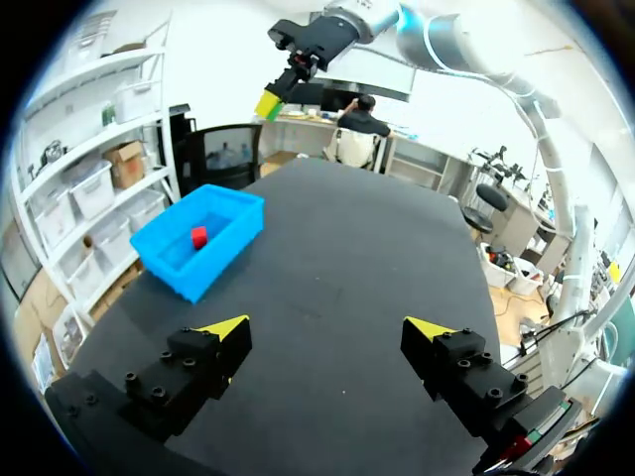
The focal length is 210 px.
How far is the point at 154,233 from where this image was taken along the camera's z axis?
0.295 meters

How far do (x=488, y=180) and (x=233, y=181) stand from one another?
258.7cm

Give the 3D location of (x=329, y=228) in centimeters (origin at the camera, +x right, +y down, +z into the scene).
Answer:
(0.8, -3.1, 46.1)

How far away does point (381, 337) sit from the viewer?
27.2 centimetres

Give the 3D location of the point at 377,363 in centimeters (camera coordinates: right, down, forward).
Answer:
(6.8, 16.0, 23.9)

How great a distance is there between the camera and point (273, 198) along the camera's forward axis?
0.537 metres

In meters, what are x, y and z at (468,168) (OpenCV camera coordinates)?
(1.945, -1.020, 2.248)

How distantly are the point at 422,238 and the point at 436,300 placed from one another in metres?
0.196

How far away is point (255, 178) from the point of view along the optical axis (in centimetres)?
124.3

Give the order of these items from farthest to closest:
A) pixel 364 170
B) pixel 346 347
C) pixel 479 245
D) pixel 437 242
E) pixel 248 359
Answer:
pixel 479 245, pixel 364 170, pixel 437 242, pixel 346 347, pixel 248 359

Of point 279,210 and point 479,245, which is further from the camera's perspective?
point 479,245

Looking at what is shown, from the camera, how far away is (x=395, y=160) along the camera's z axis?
2655 mm

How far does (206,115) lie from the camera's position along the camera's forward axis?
1.602m

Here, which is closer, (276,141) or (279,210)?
(279,210)

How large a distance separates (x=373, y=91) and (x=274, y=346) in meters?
3.350

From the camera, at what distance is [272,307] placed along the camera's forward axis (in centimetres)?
28.7

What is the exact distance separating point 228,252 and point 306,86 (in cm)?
309.6

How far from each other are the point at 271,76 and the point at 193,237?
2938mm

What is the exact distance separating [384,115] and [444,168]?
1.128 meters

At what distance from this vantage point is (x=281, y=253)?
0.379 m

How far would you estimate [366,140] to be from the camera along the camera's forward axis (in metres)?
1.814

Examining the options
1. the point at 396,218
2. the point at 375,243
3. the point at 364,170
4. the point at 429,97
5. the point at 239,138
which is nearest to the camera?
the point at 375,243

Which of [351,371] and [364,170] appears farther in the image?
[364,170]
